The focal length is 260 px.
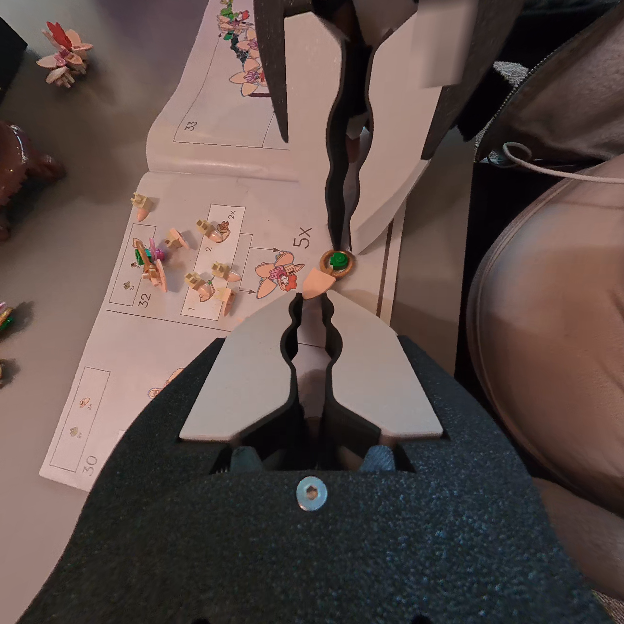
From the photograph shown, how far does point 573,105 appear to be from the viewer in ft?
0.648

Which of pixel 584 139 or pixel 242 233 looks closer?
pixel 242 233

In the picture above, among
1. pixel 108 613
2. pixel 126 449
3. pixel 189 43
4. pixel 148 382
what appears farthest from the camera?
pixel 189 43

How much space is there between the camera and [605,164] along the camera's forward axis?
186mm

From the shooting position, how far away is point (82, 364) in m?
0.159

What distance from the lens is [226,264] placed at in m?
0.161

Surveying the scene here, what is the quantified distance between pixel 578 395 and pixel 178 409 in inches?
8.50

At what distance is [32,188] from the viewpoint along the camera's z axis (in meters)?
0.196

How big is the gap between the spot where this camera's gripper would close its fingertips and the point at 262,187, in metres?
0.082

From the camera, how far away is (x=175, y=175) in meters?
0.180

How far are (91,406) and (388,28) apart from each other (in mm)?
230

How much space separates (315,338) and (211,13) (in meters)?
0.278

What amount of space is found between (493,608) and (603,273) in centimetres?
19.6

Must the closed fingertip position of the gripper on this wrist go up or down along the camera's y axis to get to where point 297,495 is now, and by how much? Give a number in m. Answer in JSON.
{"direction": "down", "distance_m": 0.044}

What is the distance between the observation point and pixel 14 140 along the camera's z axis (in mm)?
176

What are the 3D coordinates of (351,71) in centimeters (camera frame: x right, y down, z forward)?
(1.5, -9.3, 10.1)

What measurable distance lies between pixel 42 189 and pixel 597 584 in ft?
1.380

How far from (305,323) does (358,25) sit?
0.427 ft

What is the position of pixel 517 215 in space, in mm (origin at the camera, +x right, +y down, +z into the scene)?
(180, -84, 228)

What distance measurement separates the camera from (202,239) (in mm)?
168

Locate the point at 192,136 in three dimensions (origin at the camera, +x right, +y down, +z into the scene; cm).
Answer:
(-8.2, -12.1, 18.1)

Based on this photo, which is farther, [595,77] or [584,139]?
[584,139]

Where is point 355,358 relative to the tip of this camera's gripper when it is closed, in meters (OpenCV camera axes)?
(0.014, 0.024, -0.059)

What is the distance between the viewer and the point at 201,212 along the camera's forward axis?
0.172 m

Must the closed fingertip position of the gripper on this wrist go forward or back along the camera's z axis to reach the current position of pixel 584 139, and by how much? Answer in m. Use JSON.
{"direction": "forward", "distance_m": 0.073}

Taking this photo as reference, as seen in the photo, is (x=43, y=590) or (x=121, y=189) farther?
(x=121, y=189)

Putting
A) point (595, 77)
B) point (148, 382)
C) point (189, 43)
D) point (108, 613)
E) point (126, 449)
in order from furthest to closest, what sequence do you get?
point (189, 43) > point (595, 77) > point (148, 382) > point (126, 449) > point (108, 613)
